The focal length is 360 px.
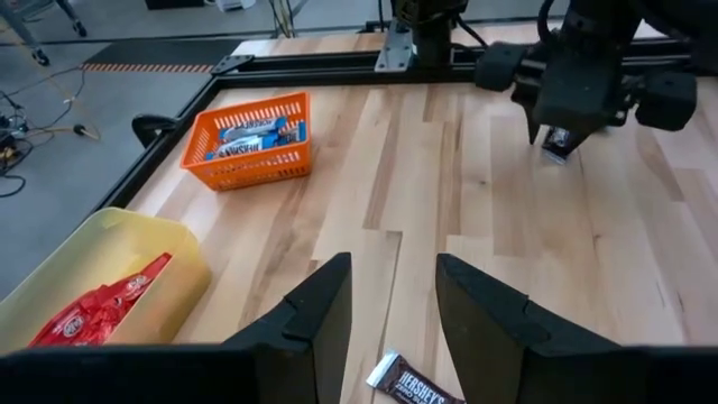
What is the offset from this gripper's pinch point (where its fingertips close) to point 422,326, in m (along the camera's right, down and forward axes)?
(0.040, 0.082, 0.194)

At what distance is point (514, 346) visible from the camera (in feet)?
0.205

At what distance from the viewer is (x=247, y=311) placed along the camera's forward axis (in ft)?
1.109

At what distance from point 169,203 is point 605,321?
47.6 cm

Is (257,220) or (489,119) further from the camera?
(489,119)

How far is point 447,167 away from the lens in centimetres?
42.3

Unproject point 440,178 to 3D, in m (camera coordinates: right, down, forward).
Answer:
(0.089, -0.030, 0.413)

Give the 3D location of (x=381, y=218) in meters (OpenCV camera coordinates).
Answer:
(0.021, 0.013, 0.388)

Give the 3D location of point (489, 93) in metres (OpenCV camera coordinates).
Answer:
(0.178, -0.157, 0.506)

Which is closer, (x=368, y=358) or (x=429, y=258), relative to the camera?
(x=368, y=358)

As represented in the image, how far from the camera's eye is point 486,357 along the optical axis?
0.073m

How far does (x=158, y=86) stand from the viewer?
2667 mm

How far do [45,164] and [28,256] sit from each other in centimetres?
80.4

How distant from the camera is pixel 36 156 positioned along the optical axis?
2276 millimetres

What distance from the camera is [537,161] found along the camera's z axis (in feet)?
1.338

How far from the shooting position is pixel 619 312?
286mm

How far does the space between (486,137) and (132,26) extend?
173.93 inches

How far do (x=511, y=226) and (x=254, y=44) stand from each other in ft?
2.030

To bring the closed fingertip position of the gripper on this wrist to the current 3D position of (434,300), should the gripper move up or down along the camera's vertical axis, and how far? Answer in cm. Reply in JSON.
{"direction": "down", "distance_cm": 6.3}

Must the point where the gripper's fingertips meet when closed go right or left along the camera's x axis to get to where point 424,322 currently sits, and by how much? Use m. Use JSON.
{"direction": "right", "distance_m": 0.042}

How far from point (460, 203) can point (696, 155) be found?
0.252 meters

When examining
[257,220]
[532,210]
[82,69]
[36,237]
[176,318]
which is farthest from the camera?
[82,69]

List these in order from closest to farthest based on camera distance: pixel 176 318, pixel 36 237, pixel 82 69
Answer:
pixel 176 318 < pixel 36 237 < pixel 82 69

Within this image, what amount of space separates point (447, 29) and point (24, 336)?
22.86 inches

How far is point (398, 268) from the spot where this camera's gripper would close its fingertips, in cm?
23.9

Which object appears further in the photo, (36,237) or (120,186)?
(36,237)

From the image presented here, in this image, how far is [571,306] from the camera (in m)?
0.294
